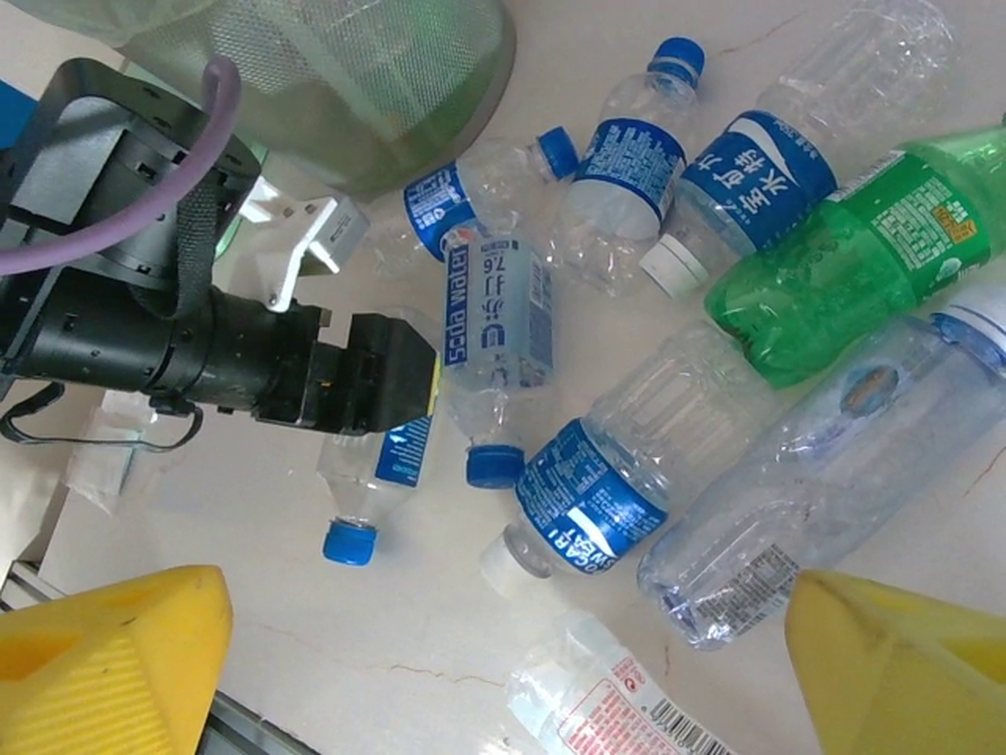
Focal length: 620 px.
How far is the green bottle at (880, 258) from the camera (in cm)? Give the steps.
True size ≈ 5.7 cm
Edges: (837, 191), (913, 307)
Size in pixels = sqrt((913 - 837)^2 + (307 - 191)^2) = 139 px
Depth = focal length * true size / size in pixels = 620 * 5.7 / 139 = 25.4 cm
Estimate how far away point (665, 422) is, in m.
0.271
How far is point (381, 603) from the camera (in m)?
0.391
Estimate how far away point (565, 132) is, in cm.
39.1
